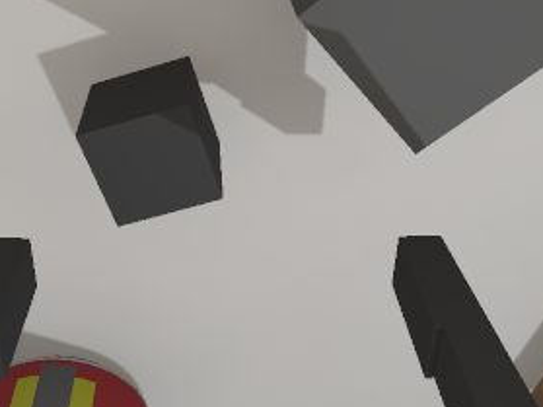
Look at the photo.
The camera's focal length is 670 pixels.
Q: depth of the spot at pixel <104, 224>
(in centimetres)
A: Around 17.2 cm
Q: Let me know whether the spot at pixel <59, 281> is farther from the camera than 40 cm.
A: Nope
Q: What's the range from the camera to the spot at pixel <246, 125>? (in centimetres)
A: Around 15.9 cm
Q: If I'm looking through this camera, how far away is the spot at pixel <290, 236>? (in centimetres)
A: Around 18.0 cm
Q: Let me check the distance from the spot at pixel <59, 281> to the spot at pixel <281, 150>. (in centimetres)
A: Around 7.1 cm
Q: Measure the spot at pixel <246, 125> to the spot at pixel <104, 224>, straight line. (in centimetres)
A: Around 4.6 cm
